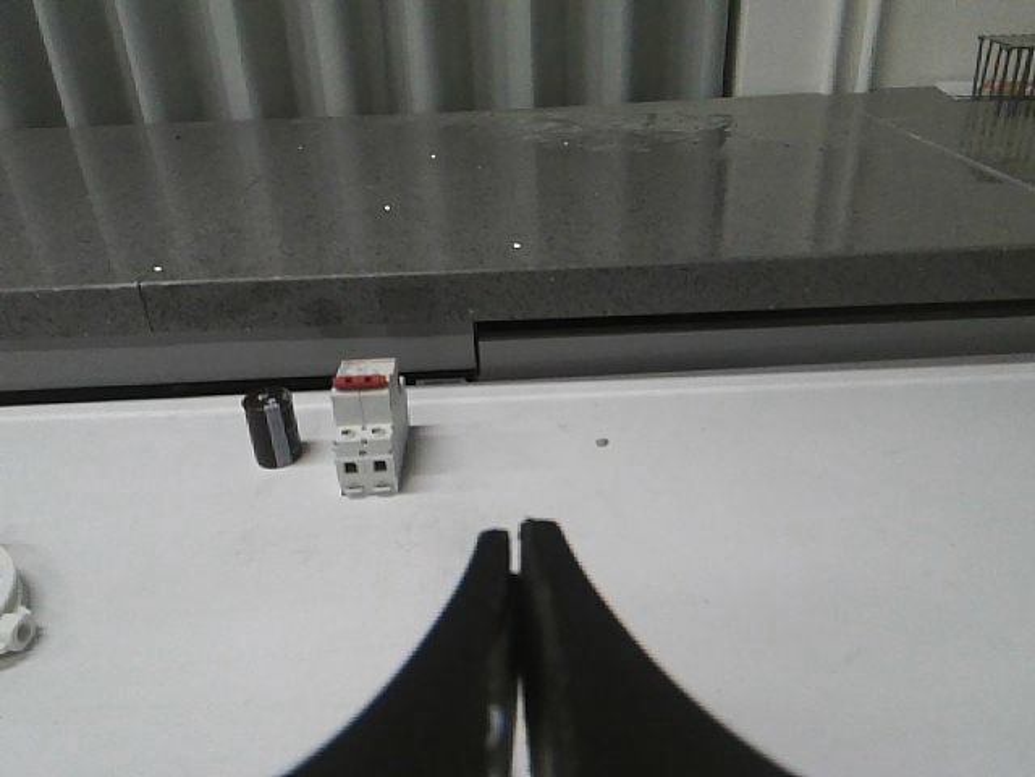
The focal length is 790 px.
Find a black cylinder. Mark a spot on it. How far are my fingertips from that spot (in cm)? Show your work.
Where the fingertips would meet: at (532, 588), depth ≈ 11.7 cm
Black cylinder: at (267, 405), depth ≈ 49.5 cm
Ahead = object depth - fingertip depth = 49.5 - 11.7 = 37.8 cm
Right of the fingertips ≈ -15.5 cm
Down from the fingertips ≈ -1.0 cm
Total distance = sqrt(ahead^2 + right^2 + down^2) = sqrt(37.8^2 + (-15.5)^2 + (-1.0)^2) = 40.9 cm
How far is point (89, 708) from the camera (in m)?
0.36
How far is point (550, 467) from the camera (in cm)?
50.3
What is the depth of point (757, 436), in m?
0.52
